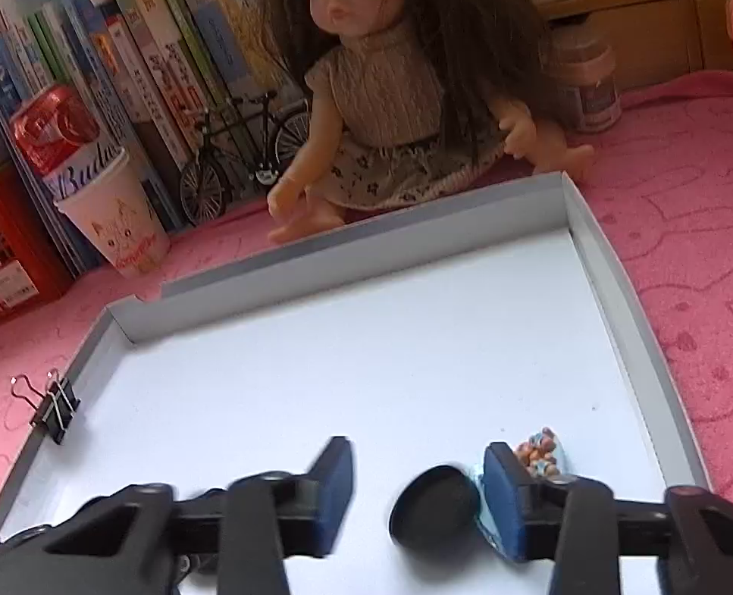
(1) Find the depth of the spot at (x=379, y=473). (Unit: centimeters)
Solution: Close to 21.1 centimeters.
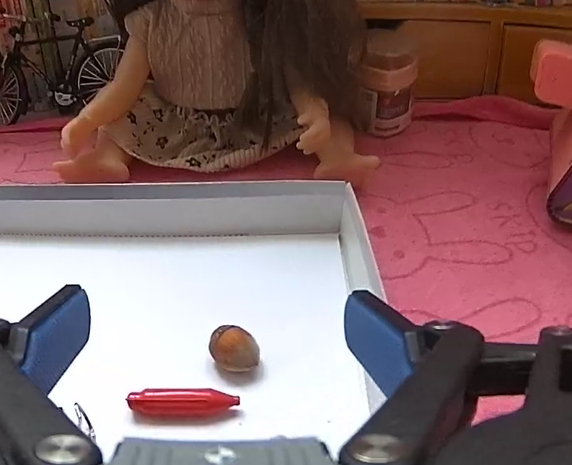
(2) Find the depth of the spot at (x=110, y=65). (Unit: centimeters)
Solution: Close to 43.0 centimeters.
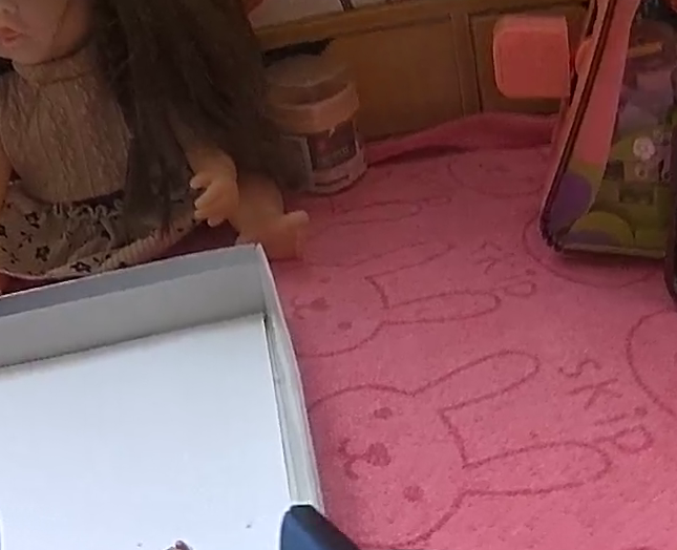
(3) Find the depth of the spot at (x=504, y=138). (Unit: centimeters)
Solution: Close to 48.3 centimeters.
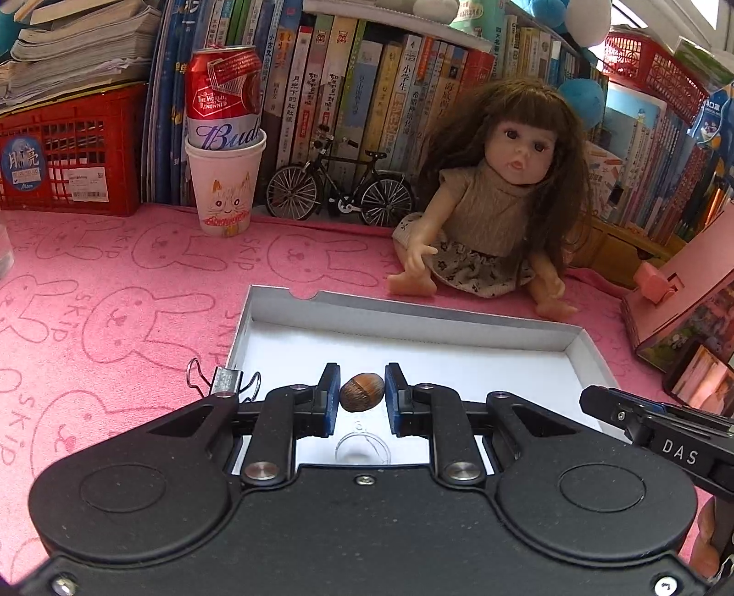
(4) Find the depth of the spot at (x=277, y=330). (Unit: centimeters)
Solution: Close to 24.0 centimeters.
